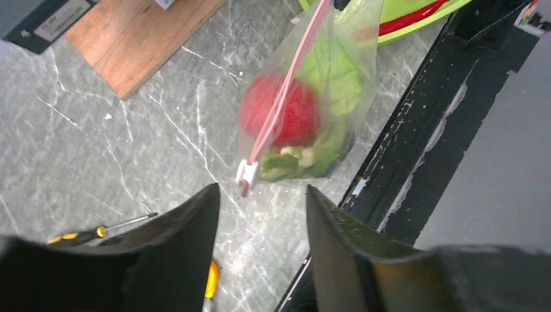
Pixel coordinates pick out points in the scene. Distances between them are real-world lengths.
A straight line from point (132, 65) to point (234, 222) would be 0.336 m long.
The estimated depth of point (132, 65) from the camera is 0.505 m.
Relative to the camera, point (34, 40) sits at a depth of 0.243 m.
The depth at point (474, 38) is 0.435 m.
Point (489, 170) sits 0.420 m from the camera.
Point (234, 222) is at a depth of 0.464 m.
